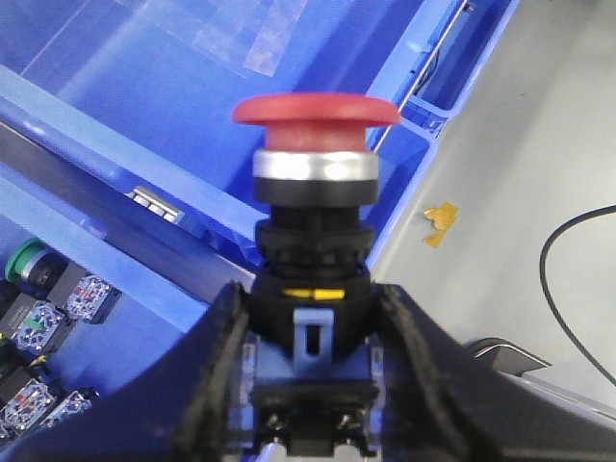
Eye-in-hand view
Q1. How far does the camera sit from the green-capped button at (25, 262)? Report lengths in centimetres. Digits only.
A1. 35.3

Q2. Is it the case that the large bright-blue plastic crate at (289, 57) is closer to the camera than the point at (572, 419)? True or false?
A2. false

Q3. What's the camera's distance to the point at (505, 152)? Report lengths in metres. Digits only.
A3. 1.273

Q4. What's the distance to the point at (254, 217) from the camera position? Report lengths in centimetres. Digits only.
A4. 23.9

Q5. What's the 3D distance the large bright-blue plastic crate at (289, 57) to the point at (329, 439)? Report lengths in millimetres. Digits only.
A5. 406

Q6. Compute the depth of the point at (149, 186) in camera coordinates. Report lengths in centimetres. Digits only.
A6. 25.1

